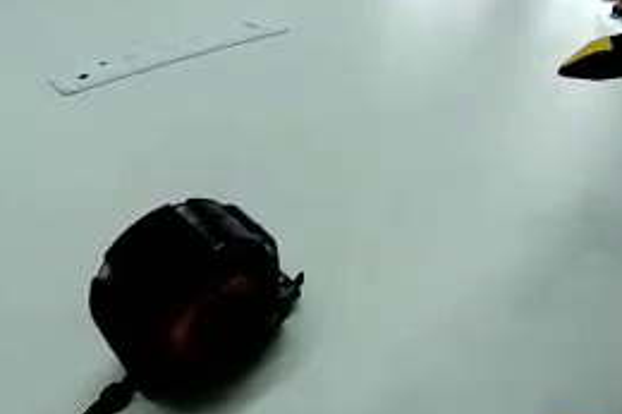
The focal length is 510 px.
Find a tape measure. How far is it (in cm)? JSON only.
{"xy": [190, 295], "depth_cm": 20.5}
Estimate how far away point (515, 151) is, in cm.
46.6
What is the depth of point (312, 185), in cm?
39.5
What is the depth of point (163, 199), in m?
0.369
